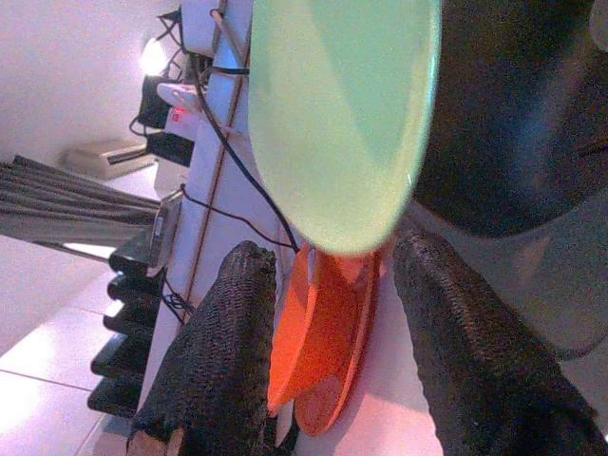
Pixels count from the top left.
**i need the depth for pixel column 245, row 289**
0.079m.

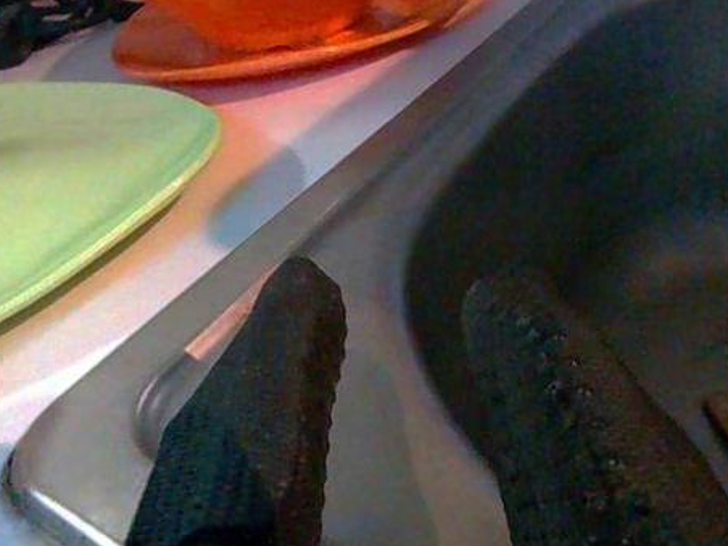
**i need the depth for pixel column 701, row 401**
0.323m.

